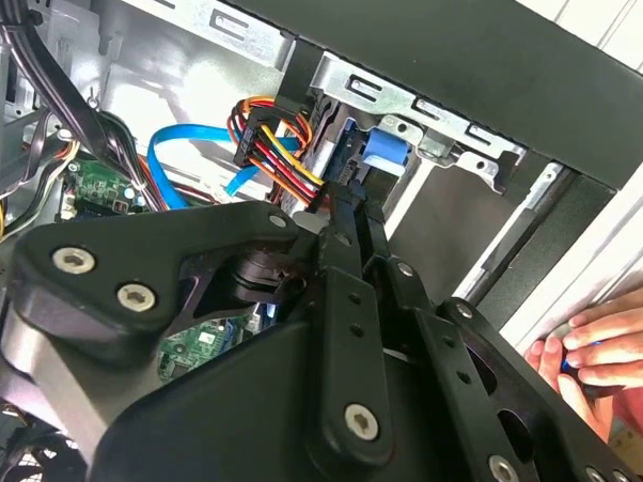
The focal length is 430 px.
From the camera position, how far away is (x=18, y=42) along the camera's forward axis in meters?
0.16

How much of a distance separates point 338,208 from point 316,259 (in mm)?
34

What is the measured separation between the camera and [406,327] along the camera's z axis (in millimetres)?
103

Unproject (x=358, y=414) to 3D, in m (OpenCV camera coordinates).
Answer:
(0.006, 0.026, 0.065)

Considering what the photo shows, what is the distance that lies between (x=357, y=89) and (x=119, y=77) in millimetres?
226

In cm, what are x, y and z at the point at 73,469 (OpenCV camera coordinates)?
(-20.0, 18.4, 33.7)

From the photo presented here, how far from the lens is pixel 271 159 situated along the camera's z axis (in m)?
0.17

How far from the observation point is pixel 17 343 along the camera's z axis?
7.0 cm

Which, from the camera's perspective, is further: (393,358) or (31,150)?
(31,150)

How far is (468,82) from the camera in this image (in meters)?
0.14

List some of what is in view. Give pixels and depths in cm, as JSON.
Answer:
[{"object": "blue bracket", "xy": [386, 152], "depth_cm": 16.4}]

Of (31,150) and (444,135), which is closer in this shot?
(444,135)

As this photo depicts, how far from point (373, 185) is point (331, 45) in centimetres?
6.2

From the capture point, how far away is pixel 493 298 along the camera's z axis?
0.18 meters

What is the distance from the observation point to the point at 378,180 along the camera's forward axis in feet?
0.57

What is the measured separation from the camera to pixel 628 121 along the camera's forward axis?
5.73 inches

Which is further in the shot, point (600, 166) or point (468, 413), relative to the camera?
point (600, 166)

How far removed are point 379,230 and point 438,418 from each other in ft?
0.25
